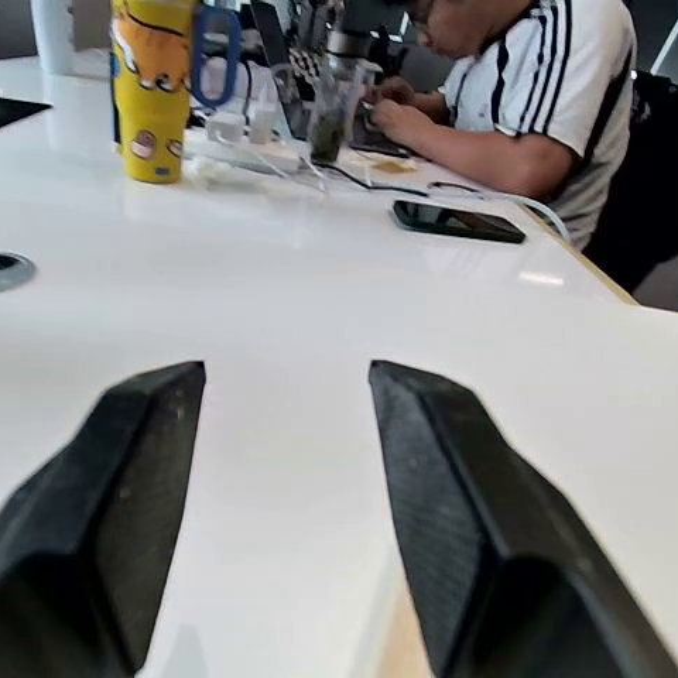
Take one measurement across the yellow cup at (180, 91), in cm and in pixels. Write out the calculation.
Actual size ≈ 13.4 cm
Opposite edges: (113, 91), (232, 91)
Size in pixels = 232 - 113 = 119 px
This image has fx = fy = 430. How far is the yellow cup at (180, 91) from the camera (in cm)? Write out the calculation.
Distance from the camera = focal length * actual size / size in pixels = 430 * 13.4 / 119 = 48.4 cm
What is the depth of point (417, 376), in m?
0.083
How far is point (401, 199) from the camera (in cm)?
61.6
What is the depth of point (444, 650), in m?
0.064
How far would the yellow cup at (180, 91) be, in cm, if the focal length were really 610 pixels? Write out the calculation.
Distance from the camera = focal length * actual size / size in pixels = 610 * 13.4 / 119 = 68.7 cm
